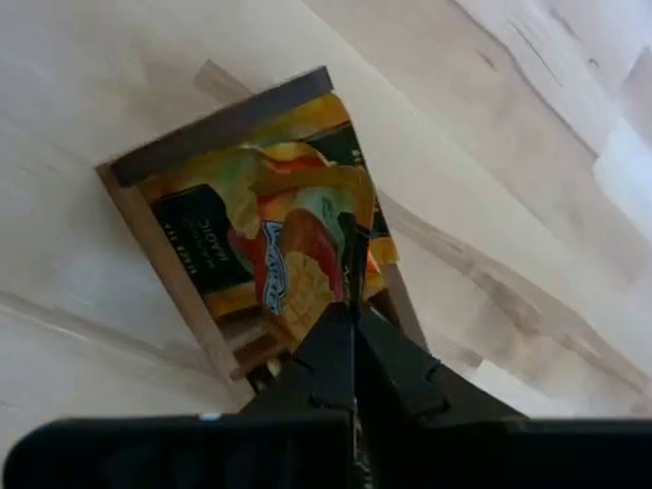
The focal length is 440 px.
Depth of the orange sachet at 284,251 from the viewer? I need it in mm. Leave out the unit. 133
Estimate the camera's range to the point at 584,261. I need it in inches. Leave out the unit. 11.6
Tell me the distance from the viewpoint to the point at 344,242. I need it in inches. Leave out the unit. 4.7
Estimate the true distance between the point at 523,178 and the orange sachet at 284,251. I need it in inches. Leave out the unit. 7.2
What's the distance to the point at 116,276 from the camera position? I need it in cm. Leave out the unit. 17.6
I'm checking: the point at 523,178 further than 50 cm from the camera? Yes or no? no
